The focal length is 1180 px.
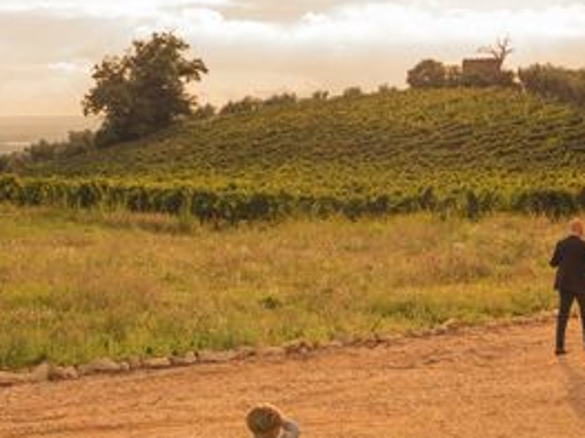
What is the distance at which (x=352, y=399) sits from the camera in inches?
680

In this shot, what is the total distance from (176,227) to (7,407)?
32.2m

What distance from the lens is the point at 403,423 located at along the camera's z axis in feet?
52.4

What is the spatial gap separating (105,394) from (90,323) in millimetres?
4879

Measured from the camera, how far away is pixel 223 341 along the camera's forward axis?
20.8 meters

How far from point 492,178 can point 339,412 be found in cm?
5028

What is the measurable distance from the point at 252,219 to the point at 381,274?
22.2 metres

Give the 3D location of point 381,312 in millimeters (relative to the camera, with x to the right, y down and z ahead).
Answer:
(1840, 1924, 24627)

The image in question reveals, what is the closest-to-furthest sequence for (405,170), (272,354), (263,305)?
(272,354) < (263,305) < (405,170)

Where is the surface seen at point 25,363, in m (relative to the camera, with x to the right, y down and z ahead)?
(-4.27, 2.30, 19.11)

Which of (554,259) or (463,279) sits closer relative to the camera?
(554,259)

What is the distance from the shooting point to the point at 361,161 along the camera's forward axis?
260 feet

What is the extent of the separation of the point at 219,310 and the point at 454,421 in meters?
8.98

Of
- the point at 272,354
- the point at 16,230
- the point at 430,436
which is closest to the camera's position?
the point at 430,436

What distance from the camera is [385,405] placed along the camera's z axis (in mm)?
16939

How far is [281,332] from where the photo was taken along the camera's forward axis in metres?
21.7

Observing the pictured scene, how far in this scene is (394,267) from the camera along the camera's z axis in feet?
102

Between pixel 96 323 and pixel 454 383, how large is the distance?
23.7 feet

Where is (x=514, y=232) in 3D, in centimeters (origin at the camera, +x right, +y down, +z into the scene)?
(754, 44, 4018)

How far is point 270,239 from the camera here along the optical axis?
41205mm

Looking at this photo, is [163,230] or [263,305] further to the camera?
[163,230]

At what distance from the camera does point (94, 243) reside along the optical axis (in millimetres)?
39141

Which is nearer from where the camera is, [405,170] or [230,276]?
[230,276]
